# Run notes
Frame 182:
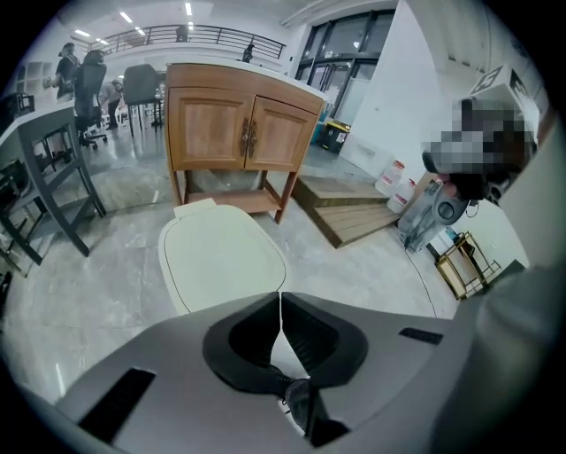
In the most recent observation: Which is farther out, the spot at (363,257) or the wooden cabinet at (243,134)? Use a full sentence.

From the camera's viewpoint, the farther of the spot at (363,257) and the wooden cabinet at (243,134) is the spot at (363,257).

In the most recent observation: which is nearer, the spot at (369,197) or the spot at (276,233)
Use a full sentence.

Looking at the spot at (369,197) and the spot at (276,233), the camera sits closer to the spot at (276,233).

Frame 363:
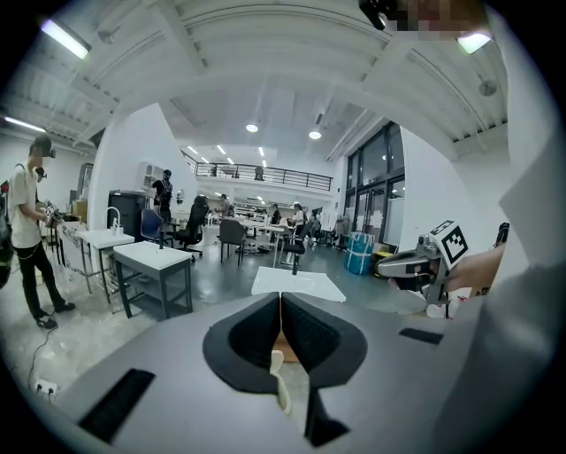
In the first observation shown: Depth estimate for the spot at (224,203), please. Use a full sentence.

Looking through the camera, the spot at (224,203) is about 73.6 cm away.

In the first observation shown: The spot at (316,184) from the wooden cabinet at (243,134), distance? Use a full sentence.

The direct distance between the spot at (316,184) and the wooden cabinet at (243,134) works out to 85.0 cm.

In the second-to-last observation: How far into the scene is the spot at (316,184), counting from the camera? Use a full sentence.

The photo places the spot at (316,184) at a depth of 112.6 cm.

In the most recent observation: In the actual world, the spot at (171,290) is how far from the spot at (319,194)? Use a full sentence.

The actual distance between the spot at (171,290) and the spot at (319,194) is close to 618.8 cm.

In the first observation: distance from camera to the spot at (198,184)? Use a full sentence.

The distance between the lens and the spot at (198,184) is 83.1 cm.

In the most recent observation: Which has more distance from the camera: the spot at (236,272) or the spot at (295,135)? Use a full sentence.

Between the spot at (295,135) and the spot at (236,272), the more distant from the lens is the spot at (295,135).

